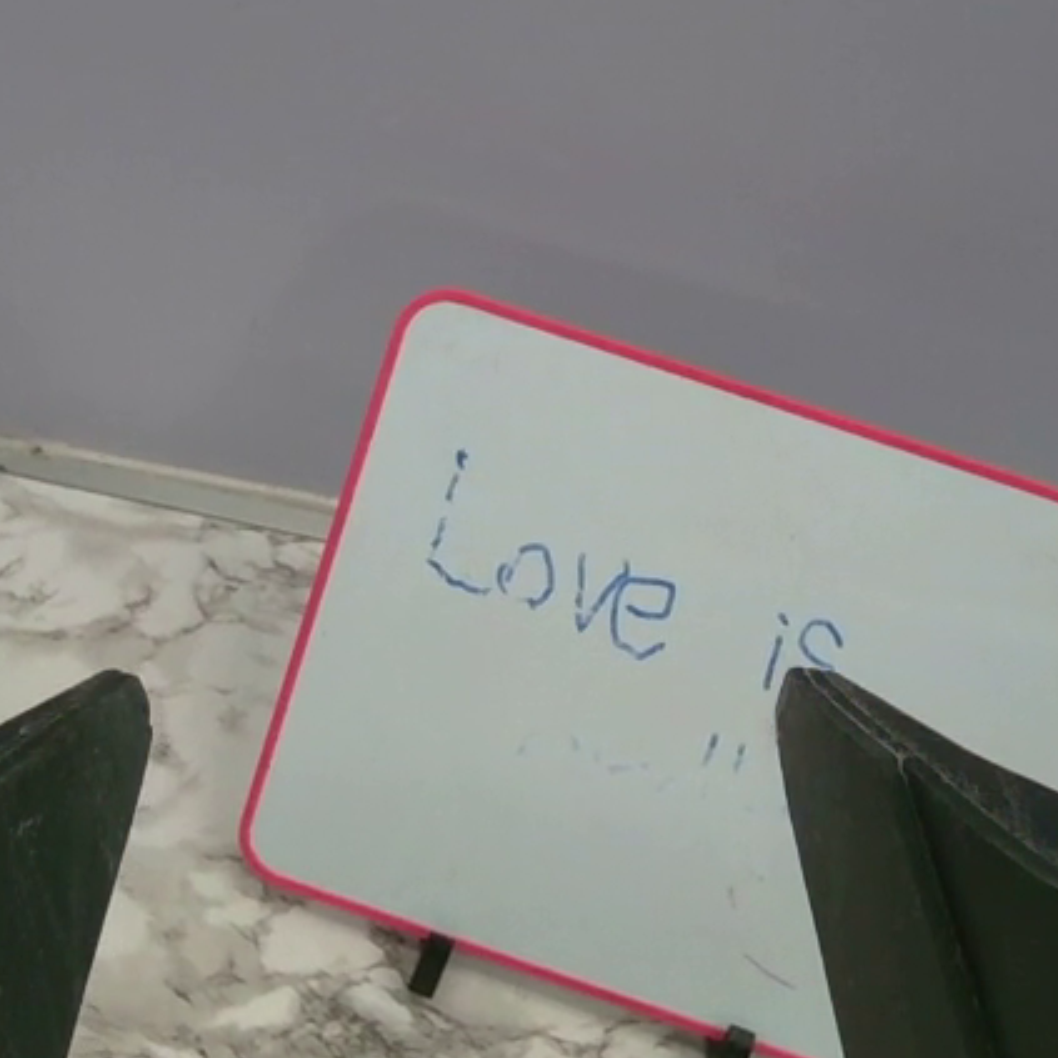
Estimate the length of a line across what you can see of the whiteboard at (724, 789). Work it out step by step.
Actual size ~ 29.5 cm
Edge pixels: (650, 1012), (847, 424)
Apparent size = sqrt((847 - 650)**2 + (1012 - 424)**2) = 620 px
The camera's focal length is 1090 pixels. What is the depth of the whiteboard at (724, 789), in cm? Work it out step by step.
Distance = focal length * actual size / apparent size = 1090 * 29.5 / 620 = 51.9 cm
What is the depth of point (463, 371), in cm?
49.8
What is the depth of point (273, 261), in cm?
58.0
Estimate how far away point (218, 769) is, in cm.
58.4
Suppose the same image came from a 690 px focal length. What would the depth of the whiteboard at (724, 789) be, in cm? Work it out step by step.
Distance = focal length * actual size / apparent size = 690 * 29.5 / 620 = 32.8 cm
